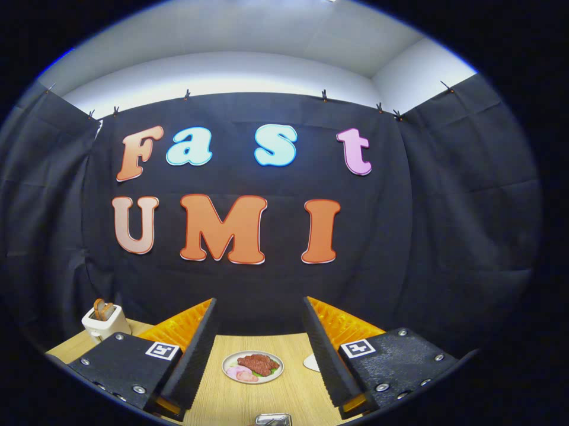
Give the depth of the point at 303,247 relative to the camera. About 31.7 in
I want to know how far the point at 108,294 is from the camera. About 26.1 in
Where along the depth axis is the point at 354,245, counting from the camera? About 32.5 in
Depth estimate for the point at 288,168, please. About 32.0 in
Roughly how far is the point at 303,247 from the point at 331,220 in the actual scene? About 7.0 in
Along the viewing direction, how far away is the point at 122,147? About 29.2 in
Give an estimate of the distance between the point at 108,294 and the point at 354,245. About 54.1 in
